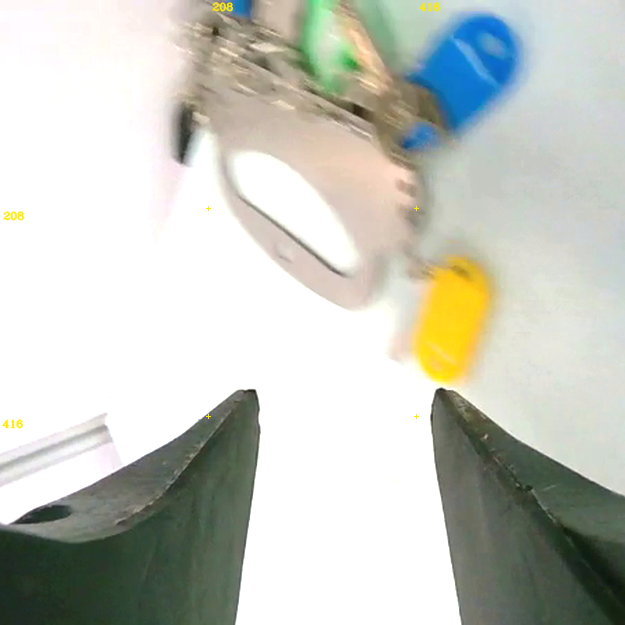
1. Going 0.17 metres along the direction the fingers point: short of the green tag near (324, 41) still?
no
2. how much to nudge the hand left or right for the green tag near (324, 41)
The TCP must translate sideways to align with the green tag near (324, 41), by 0.008 metres to the left.
